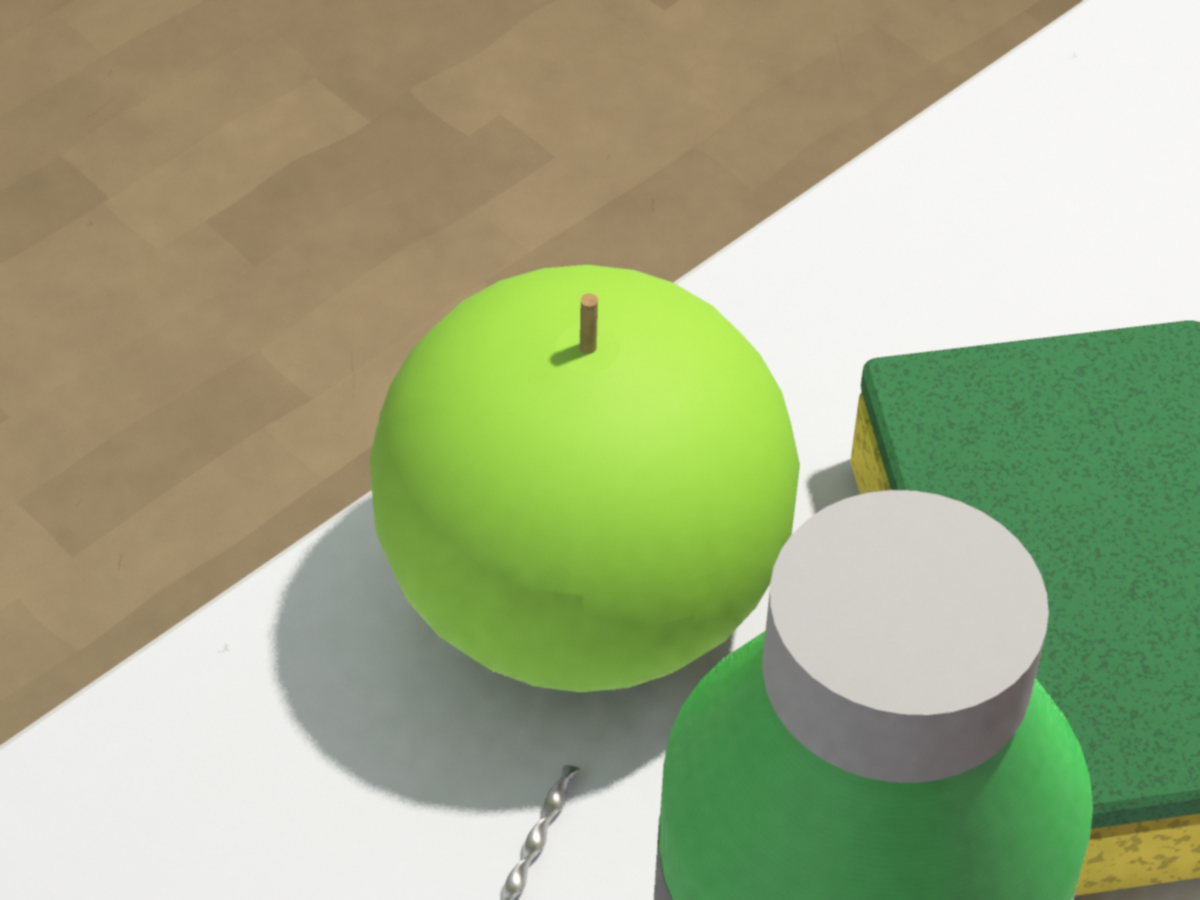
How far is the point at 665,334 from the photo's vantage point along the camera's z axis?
0.430 meters

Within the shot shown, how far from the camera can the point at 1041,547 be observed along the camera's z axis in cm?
44.8

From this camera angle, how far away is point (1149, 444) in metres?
0.461

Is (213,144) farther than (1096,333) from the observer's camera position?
Yes

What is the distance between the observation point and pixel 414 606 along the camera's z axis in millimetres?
446

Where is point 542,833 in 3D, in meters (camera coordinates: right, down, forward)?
(-0.008, 0.057, 0.442)

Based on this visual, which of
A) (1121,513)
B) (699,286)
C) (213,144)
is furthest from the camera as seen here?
(213,144)

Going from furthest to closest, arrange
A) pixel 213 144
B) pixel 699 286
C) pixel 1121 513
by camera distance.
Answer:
pixel 213 144, pixel 699 286, pixel 1121 513

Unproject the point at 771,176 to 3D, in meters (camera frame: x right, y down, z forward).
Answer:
(0.104, -0.165, 1.812)

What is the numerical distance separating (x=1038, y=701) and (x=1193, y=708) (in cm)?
9.8

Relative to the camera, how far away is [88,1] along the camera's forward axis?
1.897m

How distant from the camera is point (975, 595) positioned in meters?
0.323

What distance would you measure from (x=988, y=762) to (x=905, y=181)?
0.719 ft

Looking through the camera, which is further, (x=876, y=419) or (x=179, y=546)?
(x=179, y=546)

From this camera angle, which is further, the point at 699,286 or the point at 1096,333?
the point at 699,286

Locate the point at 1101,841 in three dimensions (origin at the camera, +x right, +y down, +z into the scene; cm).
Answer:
(7.1, 5.6, 42.6)

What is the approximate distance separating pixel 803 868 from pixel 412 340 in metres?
1.401

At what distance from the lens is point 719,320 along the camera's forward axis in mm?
441

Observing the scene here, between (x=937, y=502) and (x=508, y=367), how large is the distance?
108mm

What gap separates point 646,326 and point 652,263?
4.389ft

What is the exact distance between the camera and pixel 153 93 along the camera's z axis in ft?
6.057

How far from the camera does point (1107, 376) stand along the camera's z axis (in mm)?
470

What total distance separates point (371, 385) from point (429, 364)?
1271mm
